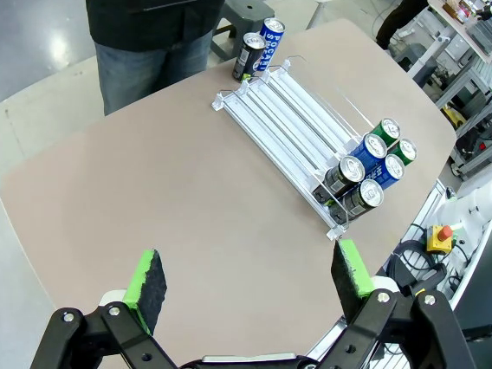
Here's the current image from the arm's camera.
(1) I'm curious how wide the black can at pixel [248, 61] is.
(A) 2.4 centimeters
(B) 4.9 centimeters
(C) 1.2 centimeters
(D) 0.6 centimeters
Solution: B
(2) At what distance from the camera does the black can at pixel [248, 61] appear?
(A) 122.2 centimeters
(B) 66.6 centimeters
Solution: B
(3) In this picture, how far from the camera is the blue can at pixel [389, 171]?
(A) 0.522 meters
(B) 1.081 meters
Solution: A
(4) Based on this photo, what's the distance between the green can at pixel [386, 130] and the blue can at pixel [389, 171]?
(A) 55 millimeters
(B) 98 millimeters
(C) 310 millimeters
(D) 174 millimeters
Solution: B
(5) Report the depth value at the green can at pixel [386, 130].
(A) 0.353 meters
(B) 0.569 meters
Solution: B
